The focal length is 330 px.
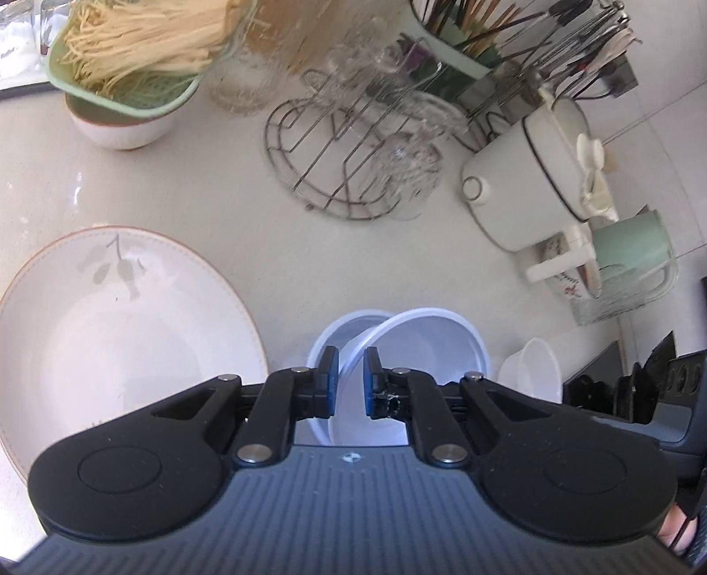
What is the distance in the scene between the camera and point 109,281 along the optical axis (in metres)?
0.171

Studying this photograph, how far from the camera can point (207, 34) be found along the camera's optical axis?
5.56 inches

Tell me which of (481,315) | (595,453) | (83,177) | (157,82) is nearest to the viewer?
(595,453)

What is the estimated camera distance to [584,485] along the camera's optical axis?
0.041 meters

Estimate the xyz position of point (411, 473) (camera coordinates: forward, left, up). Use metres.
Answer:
(0.054, -0.011, -0.037)

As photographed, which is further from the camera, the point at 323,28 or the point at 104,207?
the point at 323,28

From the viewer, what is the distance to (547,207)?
36.3 cm

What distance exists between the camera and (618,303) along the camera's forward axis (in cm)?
47.5

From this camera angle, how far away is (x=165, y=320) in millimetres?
193

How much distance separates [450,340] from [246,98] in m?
0.288

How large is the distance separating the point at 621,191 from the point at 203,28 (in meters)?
1.074

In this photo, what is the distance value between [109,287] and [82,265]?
24mm

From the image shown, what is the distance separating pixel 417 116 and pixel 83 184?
0.288 m

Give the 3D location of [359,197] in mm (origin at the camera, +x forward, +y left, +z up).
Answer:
(340, -7, 84)

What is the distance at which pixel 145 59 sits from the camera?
14.6cm

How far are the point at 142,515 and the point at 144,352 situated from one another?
182 millimetres

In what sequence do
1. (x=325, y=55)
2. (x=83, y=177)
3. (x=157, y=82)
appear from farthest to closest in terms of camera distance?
(x=325, y=55) > (x=83, y=177) > (x=157, y=82)

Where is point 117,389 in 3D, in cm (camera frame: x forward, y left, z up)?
(16.8, 15.6, -7.3)

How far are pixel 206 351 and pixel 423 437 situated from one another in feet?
0.574

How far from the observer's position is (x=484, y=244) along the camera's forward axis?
1.448ft

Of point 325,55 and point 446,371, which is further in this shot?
point 325,55

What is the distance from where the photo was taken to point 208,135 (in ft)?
0.898

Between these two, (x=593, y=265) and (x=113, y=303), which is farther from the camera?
(x=593, y=265)
